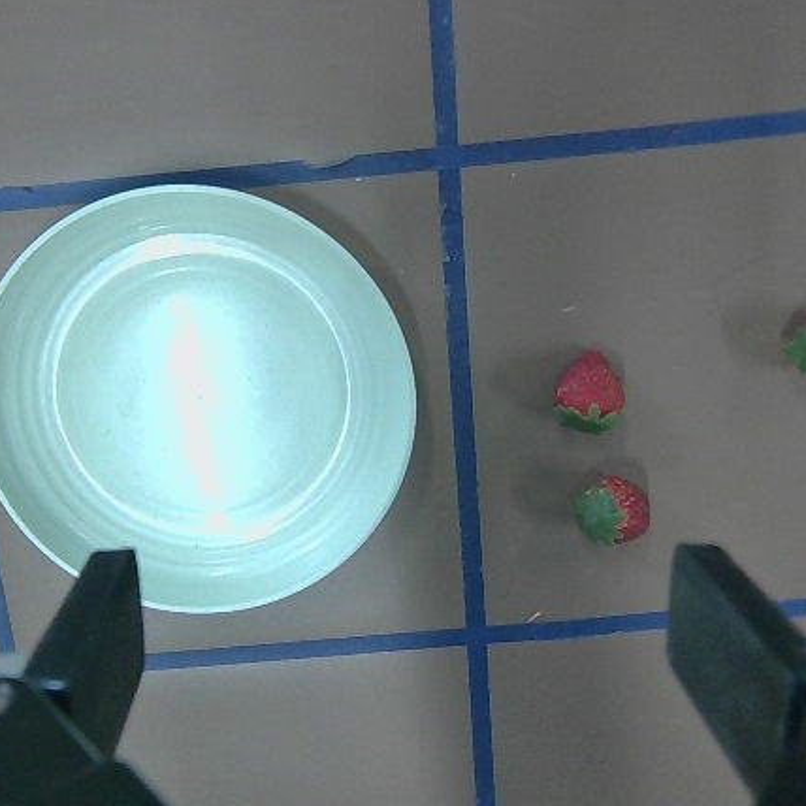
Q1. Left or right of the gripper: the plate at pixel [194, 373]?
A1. Easy: left.

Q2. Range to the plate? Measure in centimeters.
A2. 40.7 cm or so.

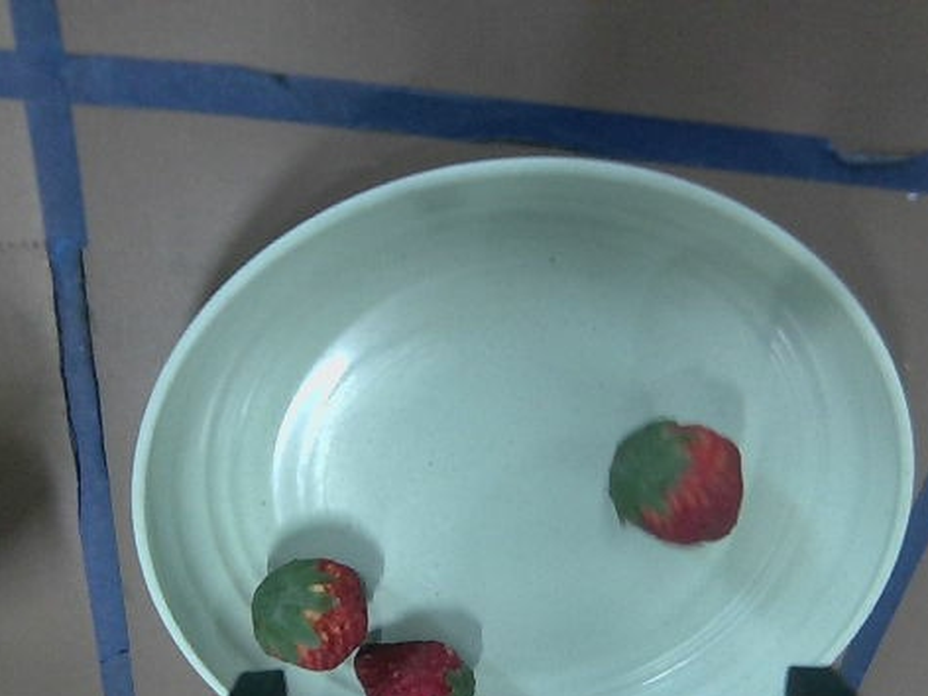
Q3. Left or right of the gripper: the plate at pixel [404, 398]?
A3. Easy: left.

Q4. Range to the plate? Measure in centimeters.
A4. 23.5 cm or so.

